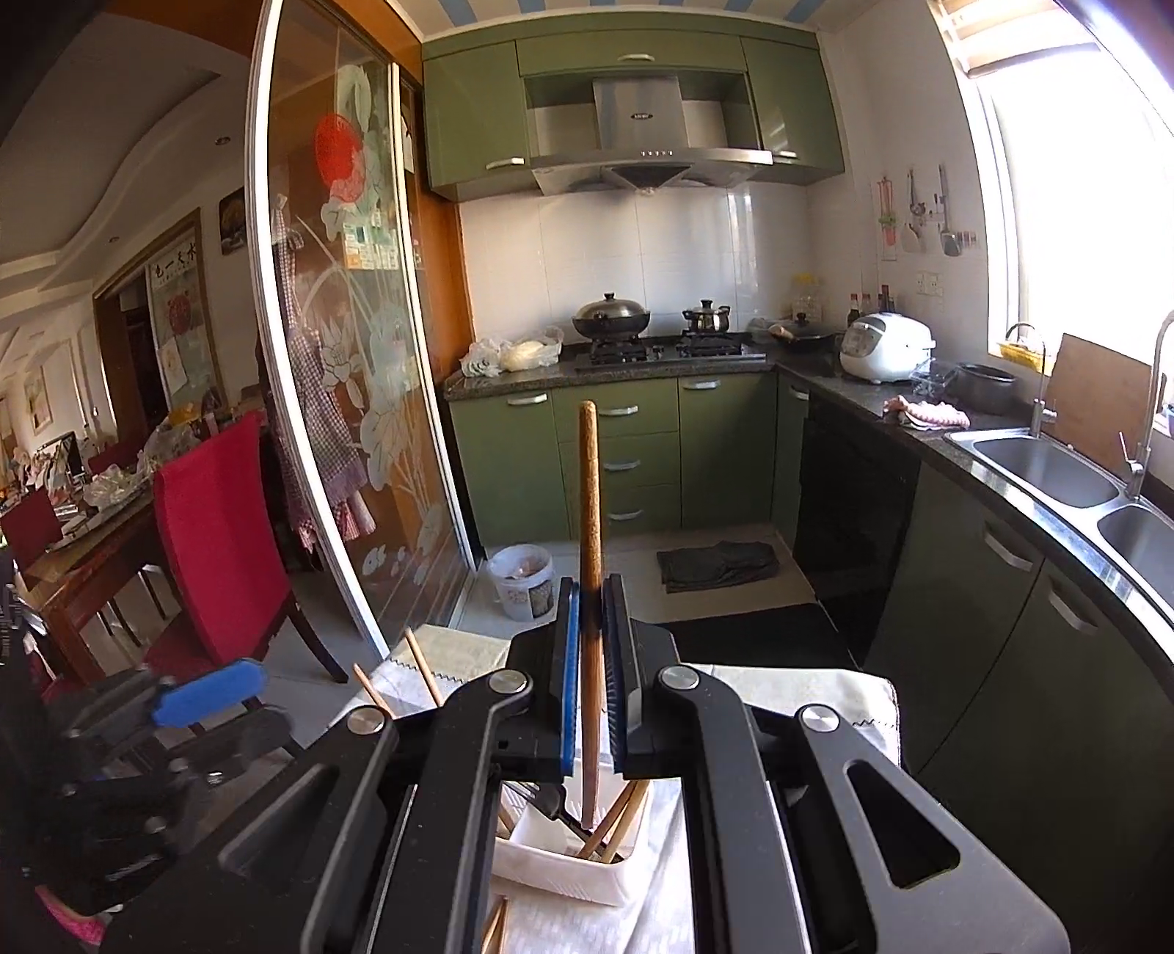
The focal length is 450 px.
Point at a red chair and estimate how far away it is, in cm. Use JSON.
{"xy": [213, 529], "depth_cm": 79.9}
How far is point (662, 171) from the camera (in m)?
1.50
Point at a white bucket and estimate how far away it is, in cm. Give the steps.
Position in the image: (522, 580)
Edges: (496, 594), (555, 569)
Span in pixels = √((555 − 496)² + (594 − 569)²) = 64 px
Actual span ≈ 23.5 cm
Distance from the camera = focal length × actual span ÷ span in pixels = 450 × 23.5 ÷ 64 = 165.2 cm
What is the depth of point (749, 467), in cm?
175.8
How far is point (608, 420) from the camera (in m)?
1.69
